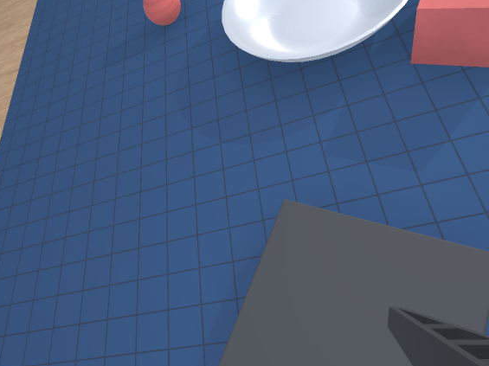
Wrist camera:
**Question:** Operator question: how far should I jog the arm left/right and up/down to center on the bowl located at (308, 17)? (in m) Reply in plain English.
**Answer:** Approximately 0.089 metres right and 0.146 metres up.

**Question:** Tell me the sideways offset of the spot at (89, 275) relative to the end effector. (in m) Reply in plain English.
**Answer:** I'd say 0.095 metres left.

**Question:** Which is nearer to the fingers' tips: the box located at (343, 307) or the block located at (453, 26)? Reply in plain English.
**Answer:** The box sits closer.

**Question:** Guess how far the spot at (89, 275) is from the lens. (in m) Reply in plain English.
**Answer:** 0.291 metres, roughly.

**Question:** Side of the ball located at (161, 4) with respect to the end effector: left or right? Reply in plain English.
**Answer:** Should be left.

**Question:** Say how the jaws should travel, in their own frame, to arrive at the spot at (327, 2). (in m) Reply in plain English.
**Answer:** The spot at (327, 2) is 0.106 metres right, 0.159 metres up and 0.255 metres forward.

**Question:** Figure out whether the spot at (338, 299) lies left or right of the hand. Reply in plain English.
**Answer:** I'd say right.

